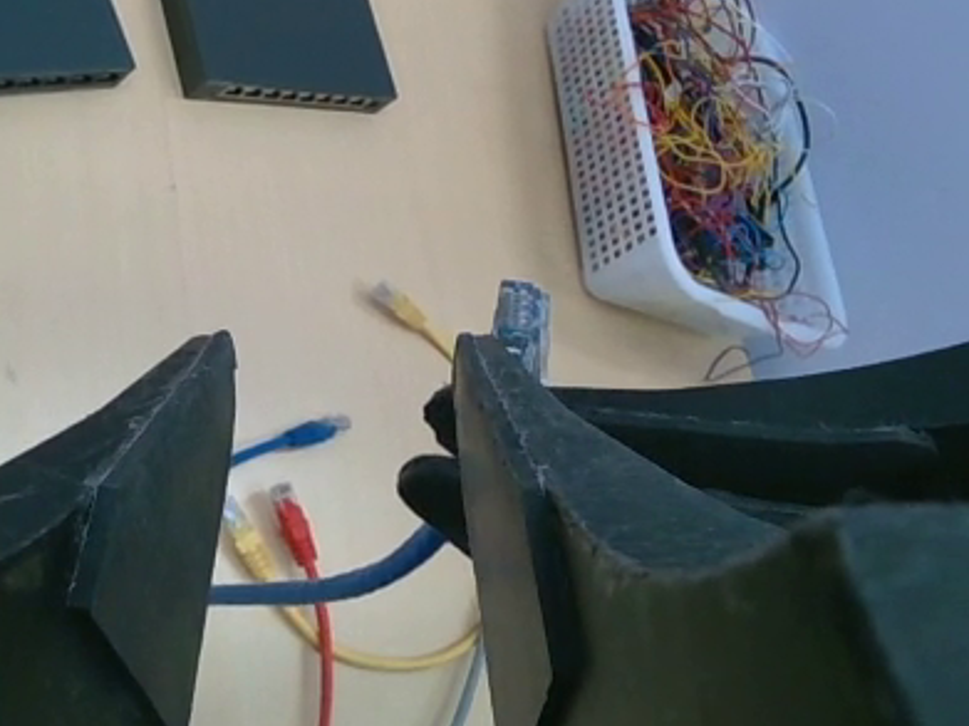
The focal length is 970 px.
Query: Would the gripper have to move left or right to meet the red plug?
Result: left
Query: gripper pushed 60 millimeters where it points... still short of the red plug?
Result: Yes
